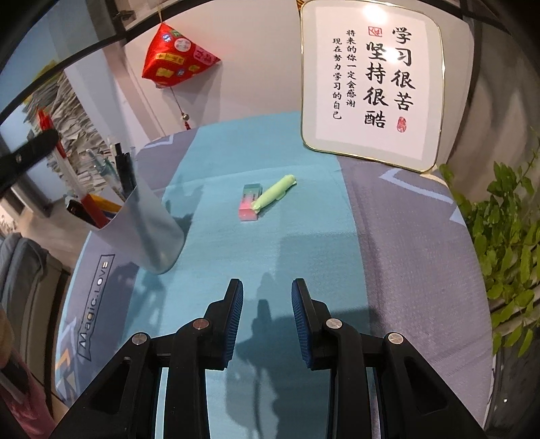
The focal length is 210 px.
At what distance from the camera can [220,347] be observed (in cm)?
6.9

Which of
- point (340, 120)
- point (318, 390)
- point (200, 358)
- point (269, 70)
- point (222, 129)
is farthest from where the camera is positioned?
point (269, 70)

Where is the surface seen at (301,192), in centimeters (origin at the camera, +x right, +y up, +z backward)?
(3.8, 4.3, -23.4)

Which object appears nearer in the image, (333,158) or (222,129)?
(333,158)

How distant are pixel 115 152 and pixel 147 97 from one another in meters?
0.594

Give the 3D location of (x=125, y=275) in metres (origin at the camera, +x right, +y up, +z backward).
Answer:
(-0.185, -0.057, -0.218)

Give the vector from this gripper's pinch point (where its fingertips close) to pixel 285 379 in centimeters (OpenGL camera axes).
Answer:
(1.3, -8.1, -0.4)

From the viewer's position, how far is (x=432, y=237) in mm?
170

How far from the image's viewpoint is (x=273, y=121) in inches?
13.49

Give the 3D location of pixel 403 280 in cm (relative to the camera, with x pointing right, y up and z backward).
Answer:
(12.3, -4.6, -15.6)

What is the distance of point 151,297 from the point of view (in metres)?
0.195

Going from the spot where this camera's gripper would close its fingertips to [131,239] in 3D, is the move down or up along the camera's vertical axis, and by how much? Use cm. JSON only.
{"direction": "up", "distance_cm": 2.8}

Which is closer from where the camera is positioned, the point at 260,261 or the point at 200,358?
the point at 200,358

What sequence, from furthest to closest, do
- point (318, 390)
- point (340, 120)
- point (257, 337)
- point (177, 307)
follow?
1. point (340, 120)
2. point (177, 307)
3. point (257, 337)
4. point (318, 390)

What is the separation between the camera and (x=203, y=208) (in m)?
0.251

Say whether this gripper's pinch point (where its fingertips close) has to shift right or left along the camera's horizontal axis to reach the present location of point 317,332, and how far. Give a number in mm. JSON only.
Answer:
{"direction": "right", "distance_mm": 18}

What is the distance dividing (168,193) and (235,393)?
0.272 meters

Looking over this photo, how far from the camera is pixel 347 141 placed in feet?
0.798

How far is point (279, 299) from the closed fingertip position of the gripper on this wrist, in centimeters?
5.0

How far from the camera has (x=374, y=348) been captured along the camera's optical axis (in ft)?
0.211

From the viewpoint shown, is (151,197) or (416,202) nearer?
(151,197)

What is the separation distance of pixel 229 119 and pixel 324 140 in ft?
1.468

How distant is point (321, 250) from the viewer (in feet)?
0.628

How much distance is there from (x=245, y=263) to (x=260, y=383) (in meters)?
0.113

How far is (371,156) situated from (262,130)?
18.7 centimetres

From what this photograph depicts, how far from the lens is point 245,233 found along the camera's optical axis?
0.716 feet

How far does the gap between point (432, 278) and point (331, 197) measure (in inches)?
5.48
